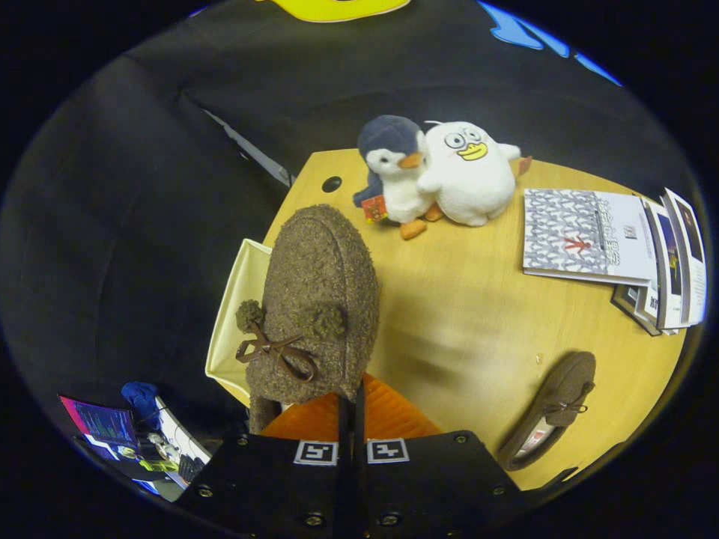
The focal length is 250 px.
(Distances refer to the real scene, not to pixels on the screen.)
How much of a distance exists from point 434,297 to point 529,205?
0.836 feet

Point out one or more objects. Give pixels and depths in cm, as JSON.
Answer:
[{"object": "brown shoe", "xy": [314, 299], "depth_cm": 12.3}]

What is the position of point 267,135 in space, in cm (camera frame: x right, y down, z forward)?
(-31.4, -54.5, 69.7)

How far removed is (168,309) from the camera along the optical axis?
0.72m

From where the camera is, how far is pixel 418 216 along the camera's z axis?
45.3cm

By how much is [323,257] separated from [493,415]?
371 mm

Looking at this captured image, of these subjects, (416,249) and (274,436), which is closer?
(274,436)

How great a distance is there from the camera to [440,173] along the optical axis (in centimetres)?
32.5

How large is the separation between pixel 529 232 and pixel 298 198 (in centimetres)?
56.3

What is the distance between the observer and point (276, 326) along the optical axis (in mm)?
128

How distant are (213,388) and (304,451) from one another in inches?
52.13

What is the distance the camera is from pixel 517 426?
24.2 cm

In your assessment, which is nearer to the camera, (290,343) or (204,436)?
(290,343)

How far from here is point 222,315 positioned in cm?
35.1

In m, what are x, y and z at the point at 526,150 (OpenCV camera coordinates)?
(0.386, -0.319, 0.401)

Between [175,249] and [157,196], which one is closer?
[157,196]

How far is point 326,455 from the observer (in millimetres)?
57

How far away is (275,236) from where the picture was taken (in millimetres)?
615
